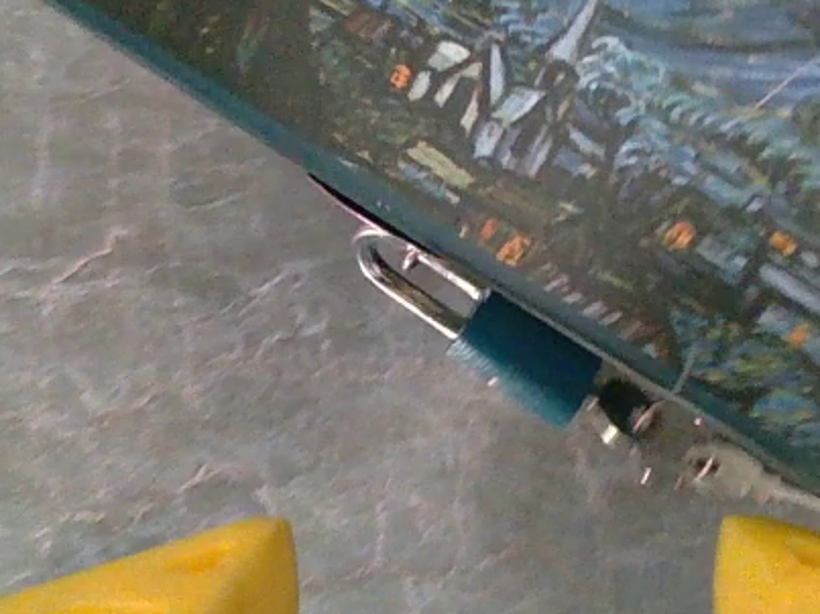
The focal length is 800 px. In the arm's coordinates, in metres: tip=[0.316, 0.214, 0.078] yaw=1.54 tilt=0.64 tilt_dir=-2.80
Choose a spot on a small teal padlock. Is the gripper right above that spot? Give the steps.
Small teal padlock: pixel (525, 354)
Going straight down, the gripper lands at: (589, 480)
Offset right in the picture ≈ -0.007 m
Offset up in the picture ≈ 0.025 m
Picture right, in the arm's axes = (cos(yaw), sin(yaw)) = (cos(1.54), sin(1.54)) = (0.031, 1.000)
Picture up, in the arm's axes = (-sin(yaw), cos(yaw)) = (-1.000, 0.031)
Move = offset right · picture right + offset up · picture up = -0.007 · (0.031, 1.000) + 0.025 · (-1.000, 0.031) = (-0.025, -0.006) m
Goal = tip + move = (0.316, 0.214) + (-0.025, -0.006) = (0.291, 0.208) m
Distance to move = √((-0.025)² + (-0.006)²) = 0.026 m
Lined up (within 0.02 m)? 0.026 ≥ 0.02, so no
